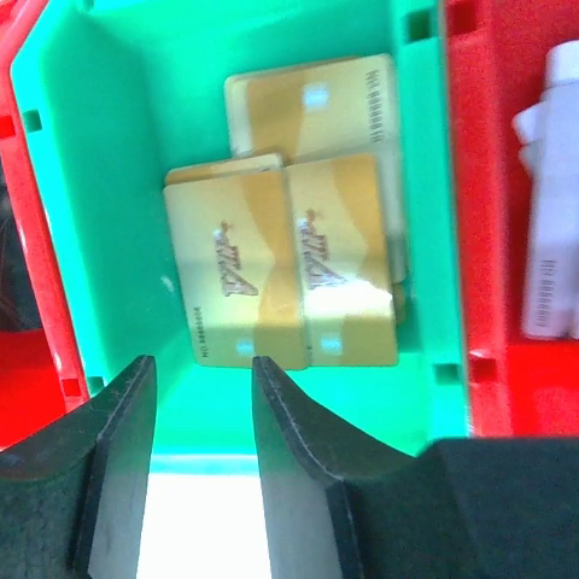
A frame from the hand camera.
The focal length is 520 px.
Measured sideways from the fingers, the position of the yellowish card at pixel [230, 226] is 0.9cm to the right.
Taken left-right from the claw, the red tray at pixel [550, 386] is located 11.8cm to the right.
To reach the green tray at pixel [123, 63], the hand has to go left.
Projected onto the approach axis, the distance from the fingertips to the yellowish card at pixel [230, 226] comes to 7.9cm.
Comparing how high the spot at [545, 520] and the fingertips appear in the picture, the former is lower.
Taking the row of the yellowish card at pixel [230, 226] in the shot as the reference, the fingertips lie below it.
